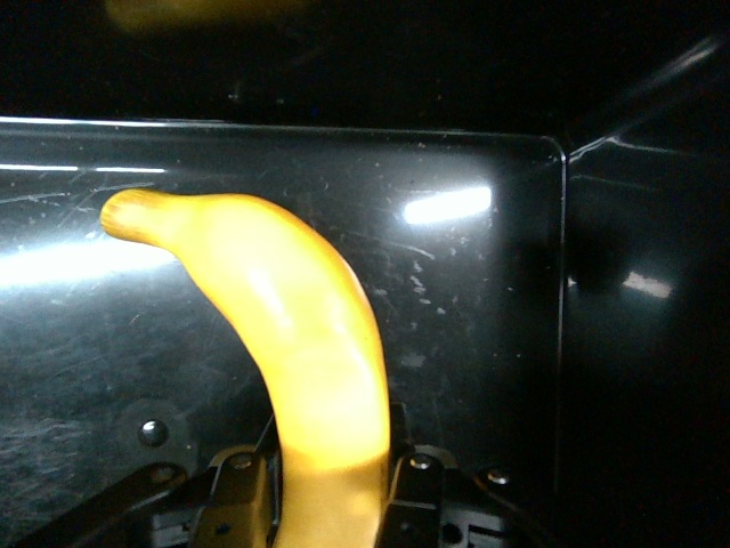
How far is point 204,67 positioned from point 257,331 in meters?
0.073

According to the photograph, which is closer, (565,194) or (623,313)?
(623,313)

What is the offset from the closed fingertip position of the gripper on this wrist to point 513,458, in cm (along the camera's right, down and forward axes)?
(6.5, 0.5, 0.2)

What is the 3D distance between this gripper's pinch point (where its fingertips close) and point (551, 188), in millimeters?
124

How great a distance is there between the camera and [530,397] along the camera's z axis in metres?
0.166

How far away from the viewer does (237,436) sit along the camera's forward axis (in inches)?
6.20

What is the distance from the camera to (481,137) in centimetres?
16.2

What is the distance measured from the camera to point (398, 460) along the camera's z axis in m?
0.124

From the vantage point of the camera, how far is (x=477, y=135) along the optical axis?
0.162 meters

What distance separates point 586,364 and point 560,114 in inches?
3.47

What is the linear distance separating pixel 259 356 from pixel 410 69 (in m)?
0.090

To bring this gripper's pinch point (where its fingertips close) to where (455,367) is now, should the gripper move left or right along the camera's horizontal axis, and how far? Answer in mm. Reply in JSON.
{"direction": "right", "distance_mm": 42}

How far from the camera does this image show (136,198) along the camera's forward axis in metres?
0.142

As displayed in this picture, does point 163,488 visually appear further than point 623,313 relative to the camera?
No

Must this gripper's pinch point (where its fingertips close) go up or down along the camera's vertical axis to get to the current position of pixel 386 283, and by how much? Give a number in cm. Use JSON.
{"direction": "up", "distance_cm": 6.1}

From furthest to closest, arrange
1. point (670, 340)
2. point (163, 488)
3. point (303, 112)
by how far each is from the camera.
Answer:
point (303, 112) → point (670, 340) → point (163, 488)

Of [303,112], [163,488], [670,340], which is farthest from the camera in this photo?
[303,112]

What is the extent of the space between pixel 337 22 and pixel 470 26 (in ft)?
0.101

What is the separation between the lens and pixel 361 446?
0.121 meters

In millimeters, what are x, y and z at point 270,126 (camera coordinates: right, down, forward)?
(-34, -54, 156)

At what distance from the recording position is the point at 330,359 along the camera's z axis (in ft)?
0.398

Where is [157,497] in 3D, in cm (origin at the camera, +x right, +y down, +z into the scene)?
(-4.9, 5.1, 10.3)

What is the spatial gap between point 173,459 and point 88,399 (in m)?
0.036

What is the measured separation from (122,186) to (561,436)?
18.4 centimetres

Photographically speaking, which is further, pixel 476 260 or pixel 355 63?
pixel 476 260

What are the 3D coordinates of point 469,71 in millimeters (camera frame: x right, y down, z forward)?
(28, -58, 122)

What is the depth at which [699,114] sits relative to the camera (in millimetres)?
118
